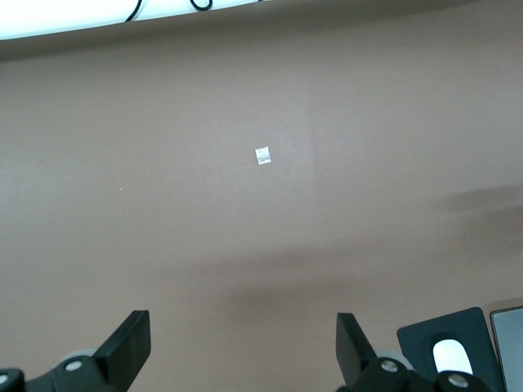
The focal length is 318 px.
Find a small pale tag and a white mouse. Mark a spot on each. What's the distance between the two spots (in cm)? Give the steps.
Small pale tag: at (261, 156), depth ≈ 59.2 cm
White mouse: at (451, 355), depth ≈ 57.3 cm
Offset in the image plane ≈ 50.3 cm
Depth offset = 59.2 − 57.3 = 1.9 cm
Straight-line distance = √(offset in the image plane² + depth offset²) = √(50.3² + 1.9²) = 50.3 cm
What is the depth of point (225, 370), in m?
0.607
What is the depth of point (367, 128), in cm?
58.1
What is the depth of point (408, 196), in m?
0.581
